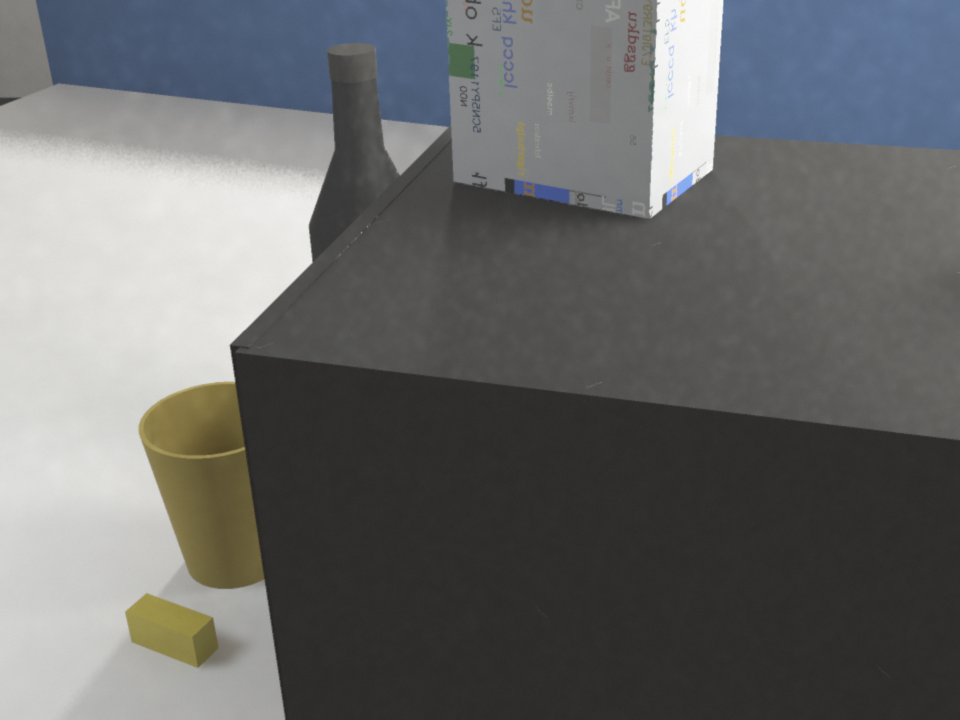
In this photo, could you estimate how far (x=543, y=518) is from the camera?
15.47 inches

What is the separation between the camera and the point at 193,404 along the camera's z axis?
78.0cm

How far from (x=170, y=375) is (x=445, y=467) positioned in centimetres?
67.0

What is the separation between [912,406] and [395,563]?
0.179m

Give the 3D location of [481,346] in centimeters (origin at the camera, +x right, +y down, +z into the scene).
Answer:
(0.0, -0.4, 39.6)

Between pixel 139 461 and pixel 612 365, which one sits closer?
pixel 612 365

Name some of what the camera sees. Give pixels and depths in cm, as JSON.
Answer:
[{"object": "block", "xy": [172, 630], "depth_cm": 70.1}]

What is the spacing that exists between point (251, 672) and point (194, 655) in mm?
34

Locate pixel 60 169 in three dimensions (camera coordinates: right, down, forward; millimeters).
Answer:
(-513, -233, 1483)

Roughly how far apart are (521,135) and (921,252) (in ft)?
0.537

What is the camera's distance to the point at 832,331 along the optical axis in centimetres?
39.7

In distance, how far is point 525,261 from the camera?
454 mm

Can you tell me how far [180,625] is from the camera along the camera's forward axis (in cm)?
70.4

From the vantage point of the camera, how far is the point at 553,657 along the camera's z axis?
1.379 feet

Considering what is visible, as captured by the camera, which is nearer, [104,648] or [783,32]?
[104,648]

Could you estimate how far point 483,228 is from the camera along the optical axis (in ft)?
1.586

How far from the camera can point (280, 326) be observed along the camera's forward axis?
1.355 feet

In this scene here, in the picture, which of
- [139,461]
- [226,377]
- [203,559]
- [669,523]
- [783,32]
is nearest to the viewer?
[669,523]
